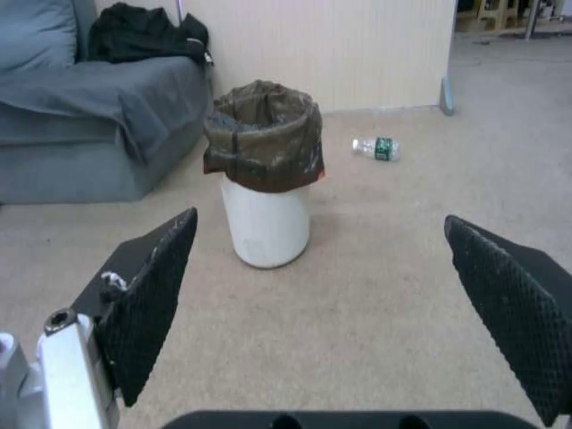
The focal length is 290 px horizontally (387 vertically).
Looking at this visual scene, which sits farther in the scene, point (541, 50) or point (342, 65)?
point (541, 50)

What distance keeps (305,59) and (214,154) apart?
1.07m

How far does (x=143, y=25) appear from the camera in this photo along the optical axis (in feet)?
4.47

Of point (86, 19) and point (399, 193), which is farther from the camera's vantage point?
point (86, 19)

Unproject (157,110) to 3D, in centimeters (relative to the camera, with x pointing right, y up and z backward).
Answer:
(-43.5, 26.7, -97.5)

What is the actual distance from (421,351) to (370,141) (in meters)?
0.72

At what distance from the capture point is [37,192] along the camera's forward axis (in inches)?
40.01

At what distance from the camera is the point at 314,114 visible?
61.1 cm

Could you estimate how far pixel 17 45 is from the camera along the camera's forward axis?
1.21 metres

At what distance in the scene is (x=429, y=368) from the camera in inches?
17.92

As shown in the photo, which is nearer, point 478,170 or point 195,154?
point 478,170

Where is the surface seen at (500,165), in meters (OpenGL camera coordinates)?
(0.673, 0.122, -0.918)

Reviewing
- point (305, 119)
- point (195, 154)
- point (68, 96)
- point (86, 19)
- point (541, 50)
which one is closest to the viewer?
point (305, 119)

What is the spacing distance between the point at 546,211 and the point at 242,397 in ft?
2.59

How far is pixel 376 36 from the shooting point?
4.648ft

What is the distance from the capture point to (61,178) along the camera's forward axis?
98.4cm

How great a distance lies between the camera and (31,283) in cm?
70.3

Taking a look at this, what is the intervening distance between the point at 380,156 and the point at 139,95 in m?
0.80

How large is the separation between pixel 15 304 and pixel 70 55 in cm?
99.7

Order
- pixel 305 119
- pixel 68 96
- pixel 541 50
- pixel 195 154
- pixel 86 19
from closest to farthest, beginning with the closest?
pixel 305 119
pixel 68 96
pixel 195 154
pixel 86 19
pixel 541 50

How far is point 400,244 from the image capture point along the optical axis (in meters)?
0.68

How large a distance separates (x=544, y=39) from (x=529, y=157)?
232.1cm

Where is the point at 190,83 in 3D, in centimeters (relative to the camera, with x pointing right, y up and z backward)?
(-40.8, 42.6, -124.2)
